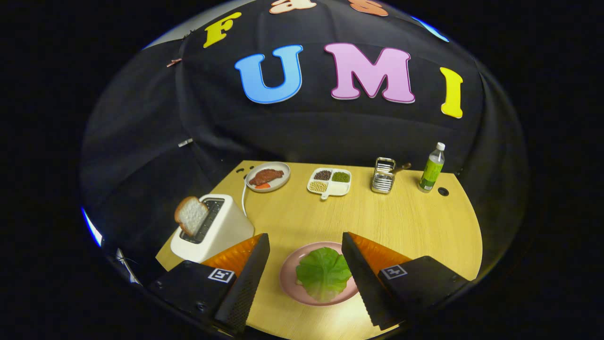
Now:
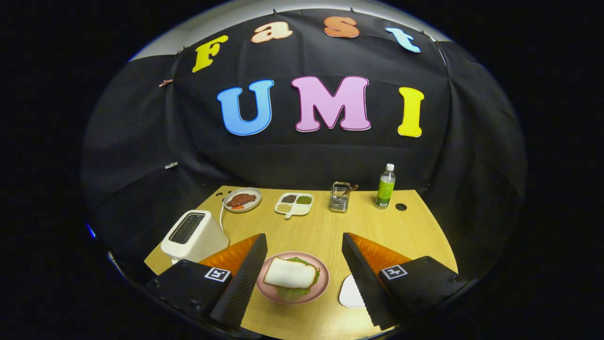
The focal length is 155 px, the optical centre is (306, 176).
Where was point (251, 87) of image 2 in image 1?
[275, 52]
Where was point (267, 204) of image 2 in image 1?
[298, 181]
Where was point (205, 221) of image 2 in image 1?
[224, 209]
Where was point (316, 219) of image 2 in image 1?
[357, 201]
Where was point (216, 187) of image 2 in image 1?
[236, 163]
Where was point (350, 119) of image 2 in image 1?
[394, 90]
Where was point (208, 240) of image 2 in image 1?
[228, 231]
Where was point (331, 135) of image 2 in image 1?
[371, 105]
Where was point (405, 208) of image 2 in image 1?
[446, 193]
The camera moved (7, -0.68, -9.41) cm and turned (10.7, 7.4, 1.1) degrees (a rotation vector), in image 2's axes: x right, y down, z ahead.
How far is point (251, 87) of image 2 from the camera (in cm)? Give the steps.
Same point in image 1: (275, 52)
Lens distortion: too large to triangulate
Estimated depth ≈ 59.6 cm
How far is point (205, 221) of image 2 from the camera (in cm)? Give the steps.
Same point in image 1: (224, 209)
Lens distortion: too large to triangulate
Estimated depth ≈ 35.4 cm
